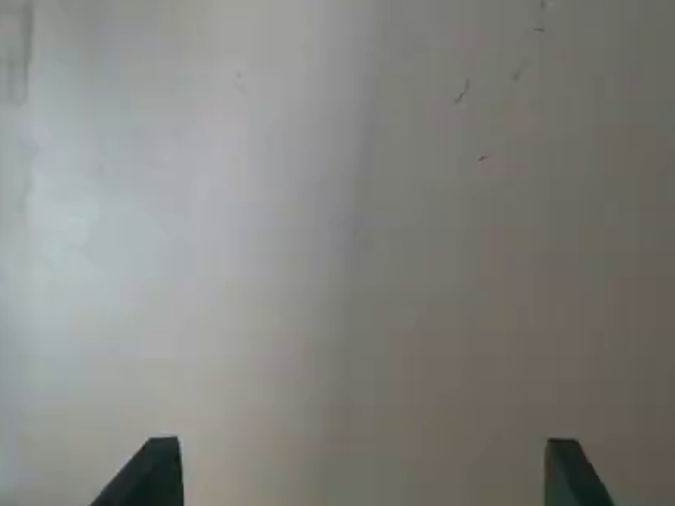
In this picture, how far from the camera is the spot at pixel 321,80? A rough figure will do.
53 centimetres.
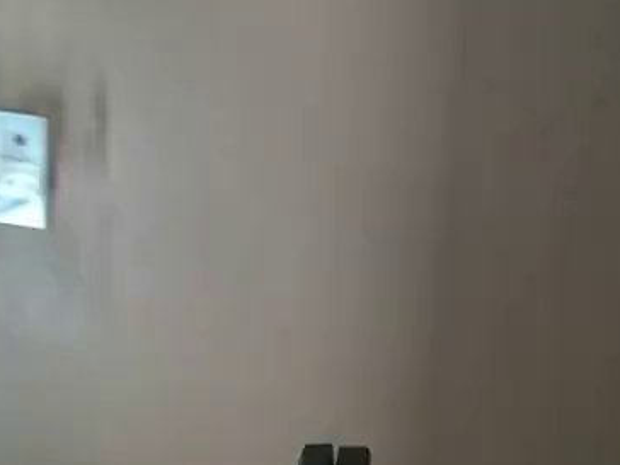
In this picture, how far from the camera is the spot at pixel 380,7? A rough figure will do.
53 centimetres.
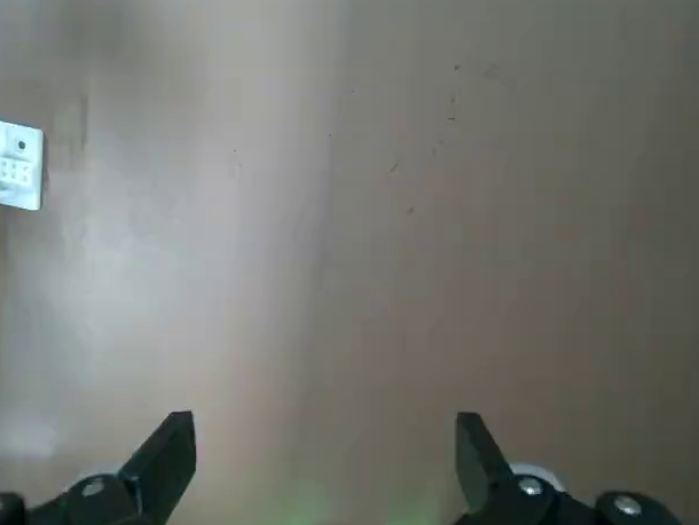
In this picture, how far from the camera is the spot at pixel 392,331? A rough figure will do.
59 centimetres.
